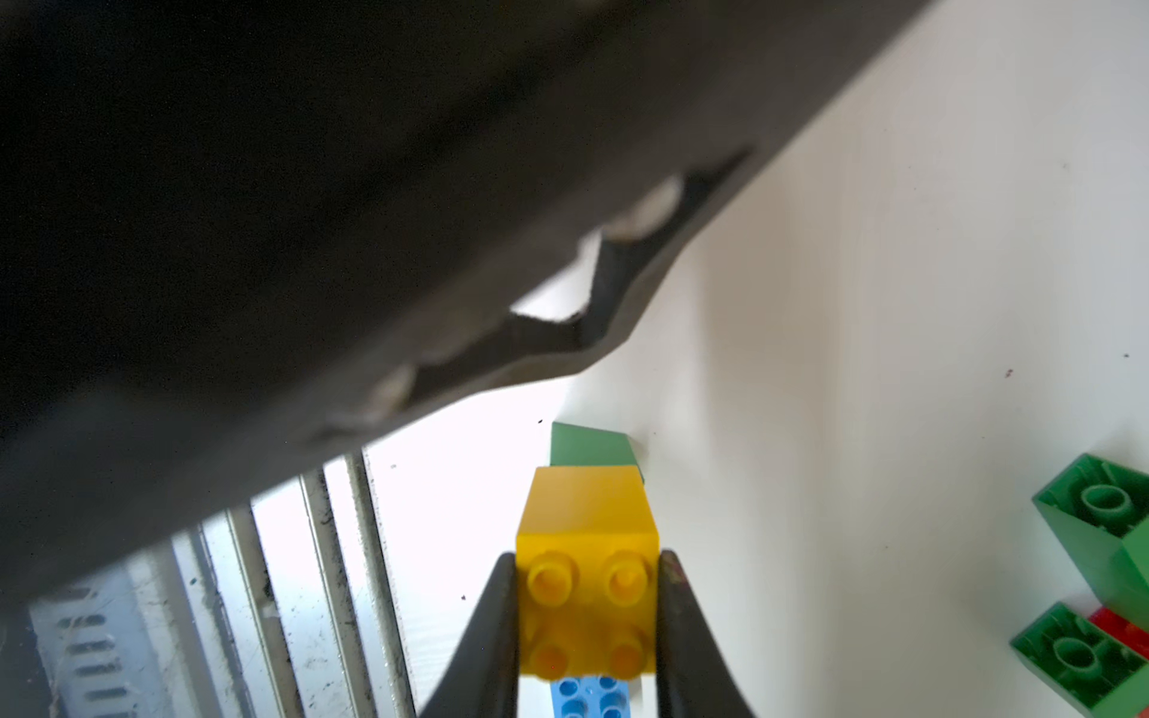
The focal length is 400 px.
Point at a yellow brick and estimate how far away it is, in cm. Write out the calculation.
Pixel: (588, 534)
Edge pixels: (518, 573), (656, 572)
Size in the image = √((656 - 518)² + (573 - 572)²) = 138 px
Actual size ≈ 3.0 cm
Distance from the camera = focal length × actual size / size in the image = 400 × 3.0 / 138 = 8.7 cm
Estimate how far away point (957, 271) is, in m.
0.17
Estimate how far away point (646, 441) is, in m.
0.17
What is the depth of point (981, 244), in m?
0.17
